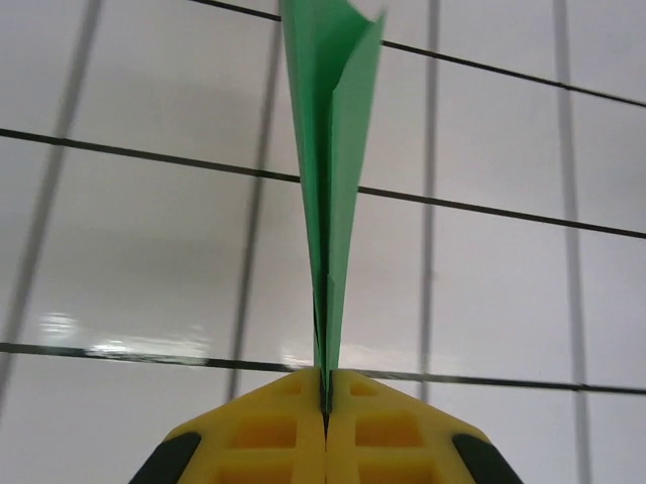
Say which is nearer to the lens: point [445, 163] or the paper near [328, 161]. The paper near [328, 161].
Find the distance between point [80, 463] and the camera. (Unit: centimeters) 17.3 centimeters.
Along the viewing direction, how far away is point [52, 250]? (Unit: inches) 7.4 inches.
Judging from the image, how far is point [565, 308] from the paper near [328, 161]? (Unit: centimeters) 21.9 centimeters.
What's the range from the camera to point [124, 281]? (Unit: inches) 7.5 inches.
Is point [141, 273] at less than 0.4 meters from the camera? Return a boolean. True
